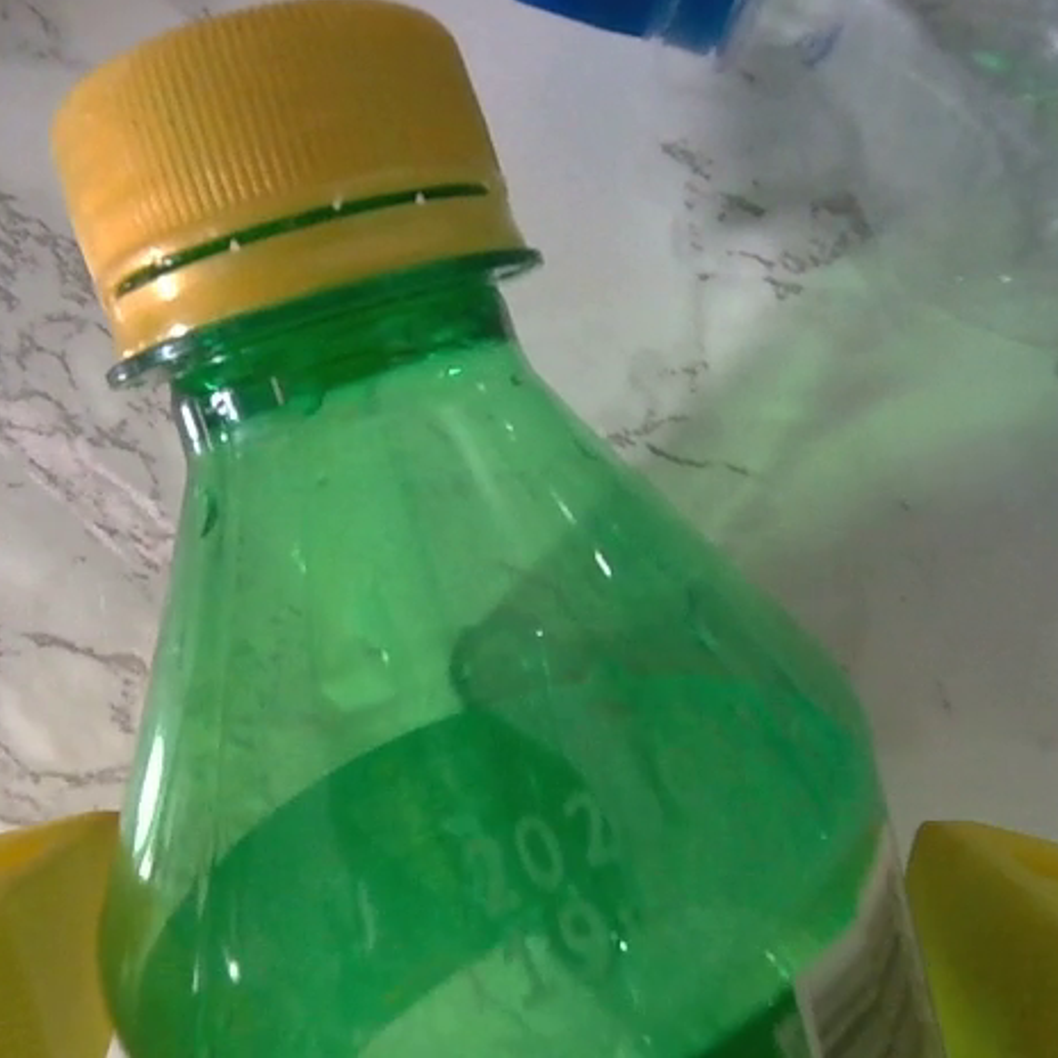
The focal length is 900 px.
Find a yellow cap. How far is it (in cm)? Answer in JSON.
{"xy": [281, 160], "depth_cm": 5.4}
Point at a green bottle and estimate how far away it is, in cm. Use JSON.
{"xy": [475, 739], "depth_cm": 5.2}
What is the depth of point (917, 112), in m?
0.093
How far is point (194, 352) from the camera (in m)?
0.057
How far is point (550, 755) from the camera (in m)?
0.052
